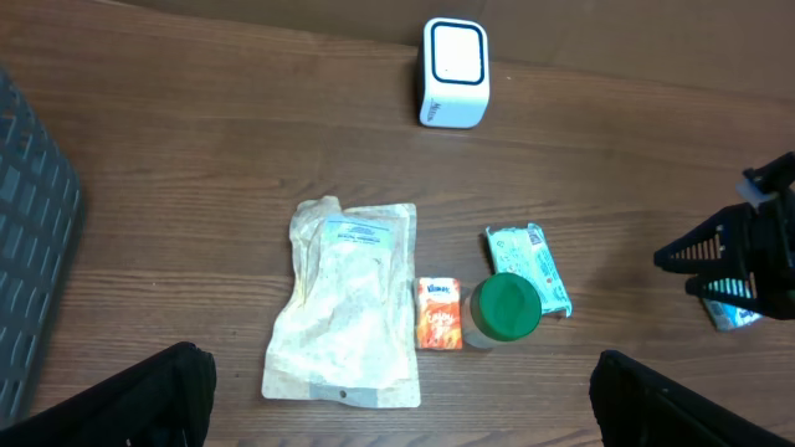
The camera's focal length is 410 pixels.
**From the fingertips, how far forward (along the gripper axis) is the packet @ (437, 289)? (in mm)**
About 294 mm.

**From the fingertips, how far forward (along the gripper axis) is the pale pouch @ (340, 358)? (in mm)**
About 232 mm.

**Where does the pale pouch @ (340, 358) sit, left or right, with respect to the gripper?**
Left.

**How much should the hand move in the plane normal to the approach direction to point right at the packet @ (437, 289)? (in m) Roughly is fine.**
Right by 0.04 m and down by 0.19 m.

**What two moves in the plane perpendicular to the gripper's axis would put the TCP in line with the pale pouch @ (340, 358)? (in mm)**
Left by 58 mm and down by 225 mm.

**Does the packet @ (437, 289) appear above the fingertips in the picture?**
Yes.

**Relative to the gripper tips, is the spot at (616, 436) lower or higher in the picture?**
Lower.

